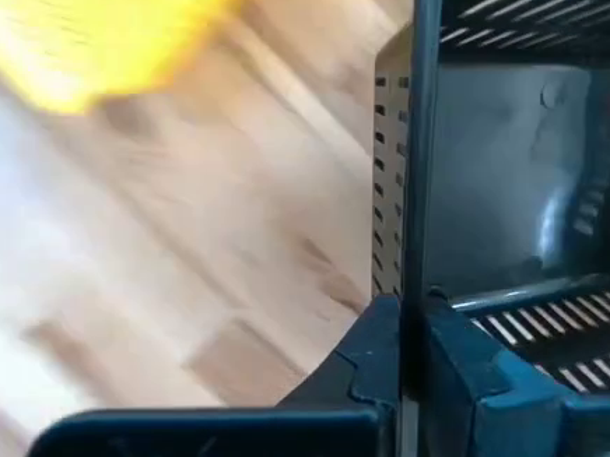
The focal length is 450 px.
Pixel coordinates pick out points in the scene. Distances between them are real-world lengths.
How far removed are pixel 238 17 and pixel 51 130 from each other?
0.096m

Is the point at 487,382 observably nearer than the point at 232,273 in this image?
Yes

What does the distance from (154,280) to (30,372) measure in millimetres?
80

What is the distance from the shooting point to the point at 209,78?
197 mm

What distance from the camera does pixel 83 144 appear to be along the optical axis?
21.1 cm

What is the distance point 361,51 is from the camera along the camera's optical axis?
0.611 ft

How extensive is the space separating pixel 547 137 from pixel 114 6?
0.188 metres

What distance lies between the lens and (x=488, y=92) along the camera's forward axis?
0.174 meters

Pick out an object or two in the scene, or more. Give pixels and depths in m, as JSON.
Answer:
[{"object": "carried black basket", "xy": [563, 221], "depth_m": 0.190}]

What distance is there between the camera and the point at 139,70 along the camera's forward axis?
201 millimetres

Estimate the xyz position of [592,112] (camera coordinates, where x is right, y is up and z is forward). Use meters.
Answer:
(0.122, 0.049, 0.180)

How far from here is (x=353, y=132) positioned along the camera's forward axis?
0.192 m

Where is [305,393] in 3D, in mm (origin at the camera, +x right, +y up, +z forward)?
(0, -22, 62)

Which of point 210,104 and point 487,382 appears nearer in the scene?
point 487,382

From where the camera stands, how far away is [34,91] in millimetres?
210

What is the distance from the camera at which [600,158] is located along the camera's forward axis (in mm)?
185

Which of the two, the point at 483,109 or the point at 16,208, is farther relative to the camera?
the point at 16,208
